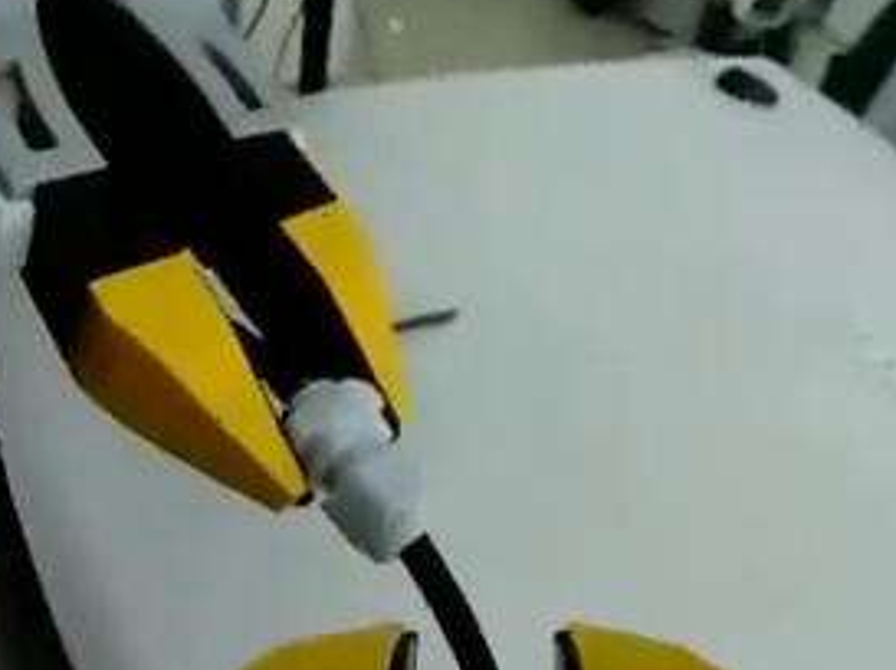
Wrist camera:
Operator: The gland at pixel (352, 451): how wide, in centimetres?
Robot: Somewhere near 1.7 cm.
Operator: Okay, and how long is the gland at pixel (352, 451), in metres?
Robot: It's 0.031 m long.
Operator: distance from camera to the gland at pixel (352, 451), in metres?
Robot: Roughly 0.108 m.
